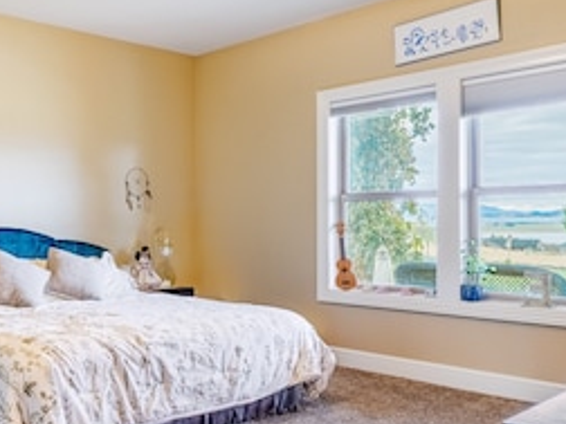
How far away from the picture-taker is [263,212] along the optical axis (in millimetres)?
5831

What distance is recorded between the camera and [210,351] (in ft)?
11.6

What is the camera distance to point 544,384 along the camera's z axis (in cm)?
446

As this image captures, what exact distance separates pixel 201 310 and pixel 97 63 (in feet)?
8.43

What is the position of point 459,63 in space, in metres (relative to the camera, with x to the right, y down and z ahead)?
(1.09, -0.96, 4.77)

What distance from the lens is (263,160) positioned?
5.83 m

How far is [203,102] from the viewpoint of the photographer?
6.33 meters

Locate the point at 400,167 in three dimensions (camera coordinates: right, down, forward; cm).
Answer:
(80, -32, 521)

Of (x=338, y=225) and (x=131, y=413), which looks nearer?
(x=131, y=413)

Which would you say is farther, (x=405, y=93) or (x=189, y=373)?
(x=405, y=93)

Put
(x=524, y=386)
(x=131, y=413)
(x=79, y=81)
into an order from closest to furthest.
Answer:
(x=131, y=413) → (x=524, y=386) → (x=79, y=81)

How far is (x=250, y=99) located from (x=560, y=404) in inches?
194

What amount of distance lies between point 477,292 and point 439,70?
148cm

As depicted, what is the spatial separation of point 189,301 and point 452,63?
233cm

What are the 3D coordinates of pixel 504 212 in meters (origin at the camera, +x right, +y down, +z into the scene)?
(1.35, 0.00, 4.72)

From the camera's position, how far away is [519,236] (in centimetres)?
466

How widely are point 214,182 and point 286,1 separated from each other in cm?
185

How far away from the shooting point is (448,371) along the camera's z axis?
4802 mm

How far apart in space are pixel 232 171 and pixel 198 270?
3.26 ft

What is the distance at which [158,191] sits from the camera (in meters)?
6.03

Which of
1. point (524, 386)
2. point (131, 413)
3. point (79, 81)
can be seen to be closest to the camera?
point (131, 413)

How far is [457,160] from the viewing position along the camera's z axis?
4.79 meters

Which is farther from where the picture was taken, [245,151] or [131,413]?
[245,151]
